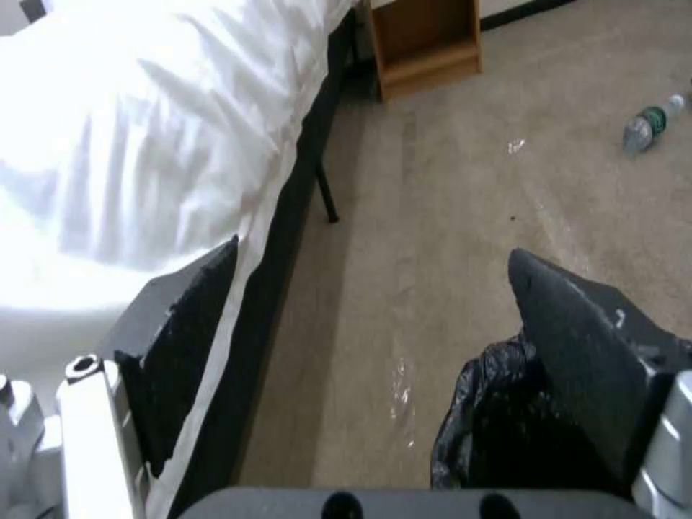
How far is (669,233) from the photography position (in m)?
0.676

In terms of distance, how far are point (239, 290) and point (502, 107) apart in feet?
3.564

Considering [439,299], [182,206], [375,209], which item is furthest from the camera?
[375,209]

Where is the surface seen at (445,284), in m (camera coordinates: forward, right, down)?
(0.764, 0.221, 0.044)

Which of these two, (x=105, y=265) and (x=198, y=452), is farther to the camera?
(x=198, y=452)

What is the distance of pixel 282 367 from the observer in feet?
2.514

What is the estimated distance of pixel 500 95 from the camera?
1.223 metres

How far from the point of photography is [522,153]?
38.31 inches

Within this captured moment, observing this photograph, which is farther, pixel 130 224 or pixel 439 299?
pixel 439 299

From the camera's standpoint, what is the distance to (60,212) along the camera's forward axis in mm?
239

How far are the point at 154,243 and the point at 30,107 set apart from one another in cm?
10.8

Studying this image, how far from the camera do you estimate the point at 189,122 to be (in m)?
0.337

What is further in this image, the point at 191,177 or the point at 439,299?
the point at 439,299

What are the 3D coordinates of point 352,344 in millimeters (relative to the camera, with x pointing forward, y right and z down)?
(742, 19, 138)

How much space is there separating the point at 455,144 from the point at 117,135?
1011 mm

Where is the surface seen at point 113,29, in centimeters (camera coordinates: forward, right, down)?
(31.5, -20.7, -15.4)

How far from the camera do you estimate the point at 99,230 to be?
0.827 feet

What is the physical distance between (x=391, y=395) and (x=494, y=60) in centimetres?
121.5

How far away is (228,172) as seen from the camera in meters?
0.378

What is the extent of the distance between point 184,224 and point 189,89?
0.344 feet

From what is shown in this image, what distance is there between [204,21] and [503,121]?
989 mm

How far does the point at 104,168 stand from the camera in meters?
0.260

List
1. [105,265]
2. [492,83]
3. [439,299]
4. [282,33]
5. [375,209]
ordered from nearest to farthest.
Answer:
[105,265], [282,33], [439,299], [375,209], [492,83]
